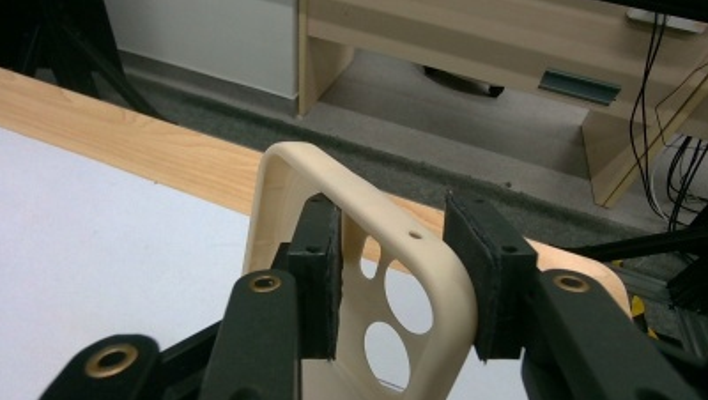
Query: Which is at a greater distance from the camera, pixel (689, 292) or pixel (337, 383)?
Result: As for pixel (689, 292) and pixel (337, 383), the farther away is pixel (689, 292).
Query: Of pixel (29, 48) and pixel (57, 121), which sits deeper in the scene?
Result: Of pixel (29, 48) and pixel (57, 121), the more remote from the camera is pixel (29, 48).
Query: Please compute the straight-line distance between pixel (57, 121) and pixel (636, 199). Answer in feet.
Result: The direct distance between pixel (57, 121) and pixel (636, 199) works out to 5.6 feet.
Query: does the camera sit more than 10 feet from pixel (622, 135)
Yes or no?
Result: no
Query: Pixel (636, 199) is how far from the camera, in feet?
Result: In this image, the depth of pixel (636, 199) is roughly 4.6 feet.
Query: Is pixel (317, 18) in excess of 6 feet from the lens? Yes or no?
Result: no
